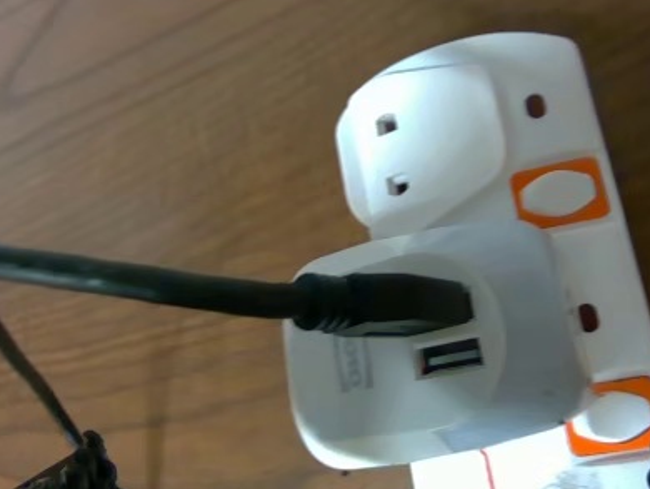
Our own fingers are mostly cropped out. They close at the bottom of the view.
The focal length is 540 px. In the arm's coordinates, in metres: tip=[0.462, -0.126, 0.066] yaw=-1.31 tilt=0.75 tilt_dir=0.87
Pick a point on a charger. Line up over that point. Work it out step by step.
Charger: pixel (404, 399)
Going straight down, the gripper lands at: (409, 462)
Error right in the image ~ 0.000 m
Error up in the image ~ 0.012 m
Image right, in the arm's axes = (cos(yaw), sin(yaw)) = (cos(-1.31), sin(-1.31)) = (0.258, -0.966)
Image up, in the arm's axes = (-sin(yaw), cos(yaw)) = (0.966, 0.258)
Move = error right * image right + error up * image up = 0.000 * (0.258, -0.966) + 0.012 * (0.966, 0.258) = (0.012, 0.003) m
Goal = tip + move = (0.462, -0.126) + (0.012, 0.003) = (0.474, -0.123) m
Length of the move = sqrt(0.012**2 + 0.003**2) = 0.012 m
Lined up before moving (within 0.02 m)? 0.012 < 0.02, so yes
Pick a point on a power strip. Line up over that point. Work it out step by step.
Power strip: pixel (470, 146)
Going straight down, the gripper lands at: (409, 462)
Error right in the image ~ 0.008 m
Error up in the image ~ 0.076 m
Image right, in the arm's axes = (cos(yaw), sin(yaw)) = (cos(-1.31), sin(-1.31)) = (0.258, -0.966)
Image up, in the arm's axes = (-sin(yaw), cos(yaw)) = (0.966, 0.258)
Move = error right * image right + error up * image up = 0.008 * (0.258, -0.966) + 0.076 * (0.966, 0.258) = (0.075, 0.012) m
Goal = tip + move = (0.462, -0.126) + (0.075, 0.012) = (0.537, -0.114) m
Length of the move = sqrt(0.075**2 + 0.012**2) = 0.076 m
Lined up before moving (within 0.02 m)? 0.076 >= 0.02, so no
